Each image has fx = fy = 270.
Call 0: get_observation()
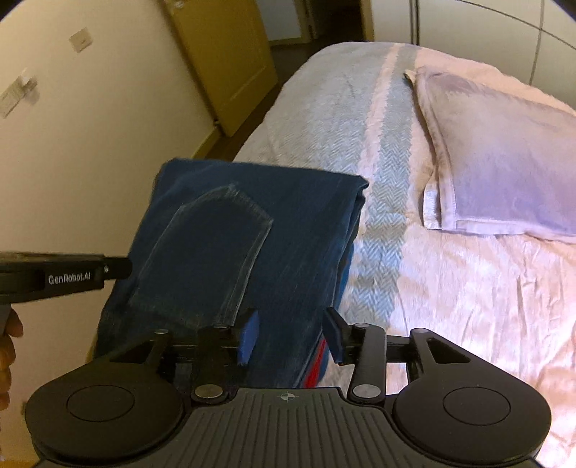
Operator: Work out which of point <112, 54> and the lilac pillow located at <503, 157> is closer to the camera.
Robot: The lilac pillow located at <503, 157>
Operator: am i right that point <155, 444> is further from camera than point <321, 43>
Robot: No
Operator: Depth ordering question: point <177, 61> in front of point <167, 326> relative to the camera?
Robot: No
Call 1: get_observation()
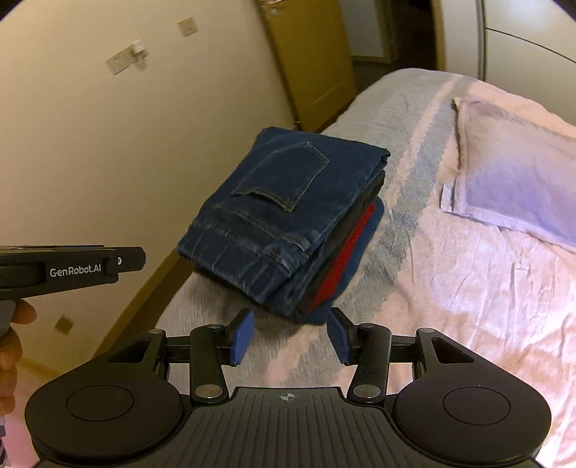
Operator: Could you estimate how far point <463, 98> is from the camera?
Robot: 61.0 centimetres
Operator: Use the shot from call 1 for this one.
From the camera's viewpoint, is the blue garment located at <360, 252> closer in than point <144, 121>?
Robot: Yes
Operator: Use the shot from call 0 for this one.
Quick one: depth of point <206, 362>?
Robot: 7.0 centimetres
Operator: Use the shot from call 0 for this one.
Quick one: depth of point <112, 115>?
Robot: 88.7 centimetres
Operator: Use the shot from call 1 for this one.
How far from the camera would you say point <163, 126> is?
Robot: 109.2 centimetres
